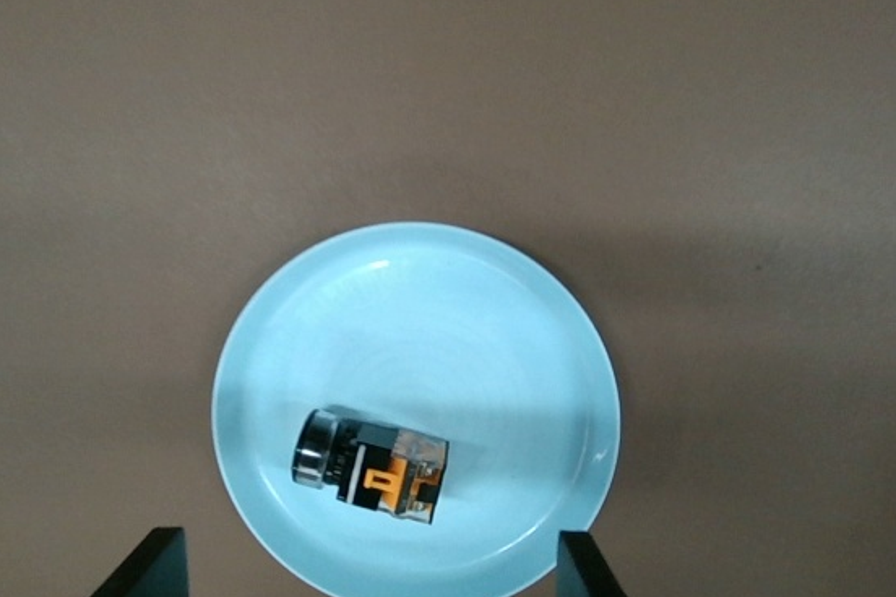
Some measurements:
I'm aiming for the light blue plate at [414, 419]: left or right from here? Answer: right
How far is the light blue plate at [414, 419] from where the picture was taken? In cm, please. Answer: 30.0 centimeters
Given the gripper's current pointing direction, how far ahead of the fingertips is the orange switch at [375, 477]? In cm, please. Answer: 10.7 centimeters
